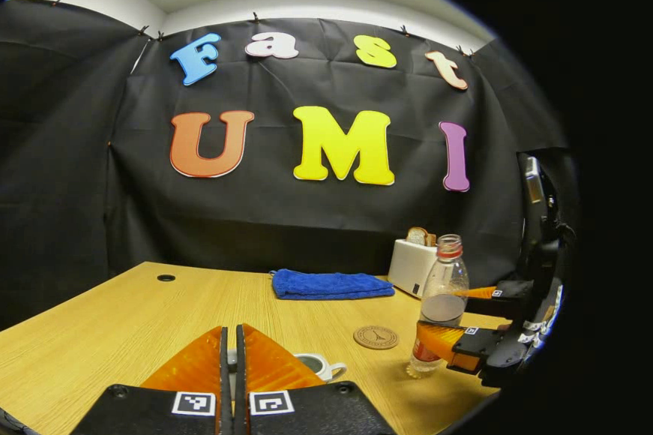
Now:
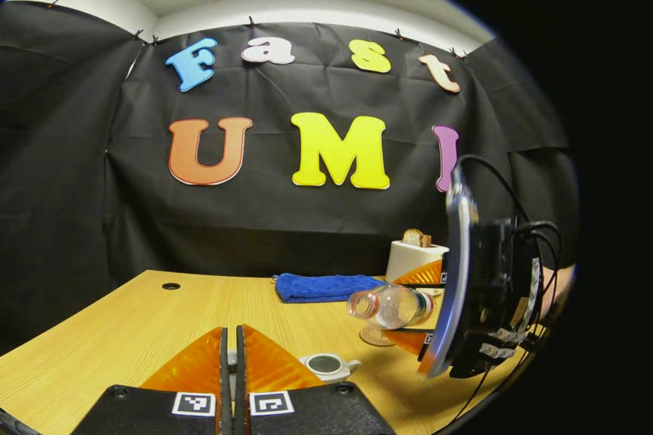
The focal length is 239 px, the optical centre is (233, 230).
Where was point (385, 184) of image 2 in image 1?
[390, 180]
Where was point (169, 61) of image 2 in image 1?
[174, 55]
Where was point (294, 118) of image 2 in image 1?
[296, 111]
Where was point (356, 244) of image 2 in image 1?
[358, 241]
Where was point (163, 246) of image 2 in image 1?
[163, 238]
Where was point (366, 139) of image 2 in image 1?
[370, 133]
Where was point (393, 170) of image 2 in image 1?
[398, 166]
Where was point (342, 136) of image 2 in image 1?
[345, 130]
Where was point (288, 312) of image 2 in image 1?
[281, 308]
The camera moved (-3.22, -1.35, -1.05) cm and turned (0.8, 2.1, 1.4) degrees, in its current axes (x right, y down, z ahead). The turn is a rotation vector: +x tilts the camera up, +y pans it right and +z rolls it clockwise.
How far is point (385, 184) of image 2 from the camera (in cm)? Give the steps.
In image 1: (390, 180)
Lens distortion: too large to triangulate
Depth by eye: about 71.3 cm
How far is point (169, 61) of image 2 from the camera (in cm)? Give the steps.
In image 1: (174, 55)
Lens distortion: too large to triangulate
Depth by eye: about 85.2 cm
